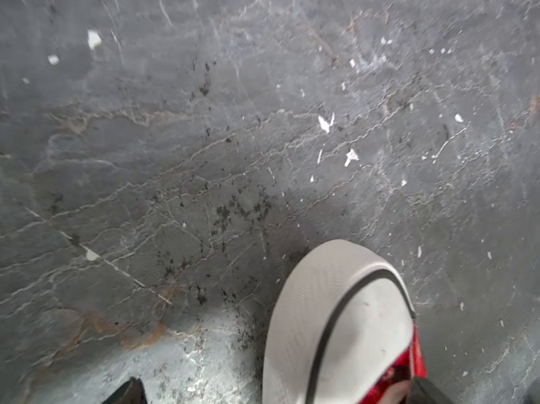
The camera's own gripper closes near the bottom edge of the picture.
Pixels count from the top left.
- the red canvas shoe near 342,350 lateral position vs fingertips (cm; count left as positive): -2.4
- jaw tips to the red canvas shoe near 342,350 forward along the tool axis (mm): 17
